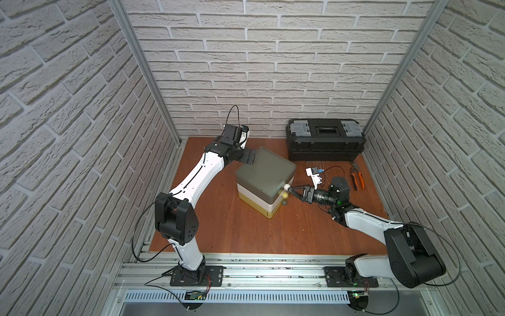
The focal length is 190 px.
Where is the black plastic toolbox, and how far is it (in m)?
(338, 130), 1.043 m
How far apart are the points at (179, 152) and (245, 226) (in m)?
0.645
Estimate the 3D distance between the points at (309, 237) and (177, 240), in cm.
59.1
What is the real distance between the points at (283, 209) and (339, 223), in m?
0.309
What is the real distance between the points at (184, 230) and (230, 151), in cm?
26.5
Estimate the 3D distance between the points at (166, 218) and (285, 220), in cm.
56.7
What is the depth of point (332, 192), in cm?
70.0
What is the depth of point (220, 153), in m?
0.589
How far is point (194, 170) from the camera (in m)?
0.540
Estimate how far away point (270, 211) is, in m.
0.851
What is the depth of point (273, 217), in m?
0.913
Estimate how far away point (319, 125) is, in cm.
106.9
